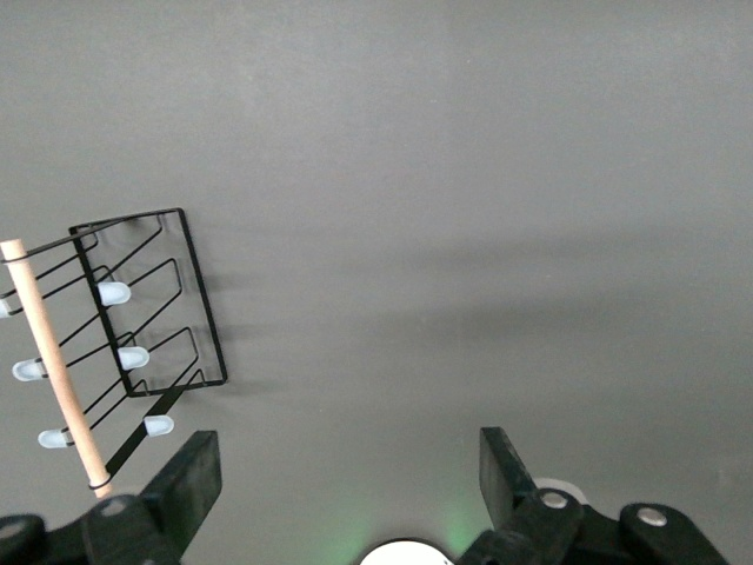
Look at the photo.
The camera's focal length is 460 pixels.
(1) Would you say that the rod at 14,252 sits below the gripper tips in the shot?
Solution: No.
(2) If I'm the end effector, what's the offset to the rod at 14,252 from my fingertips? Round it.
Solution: About 28cm left, 7cm up and 20cm forward.
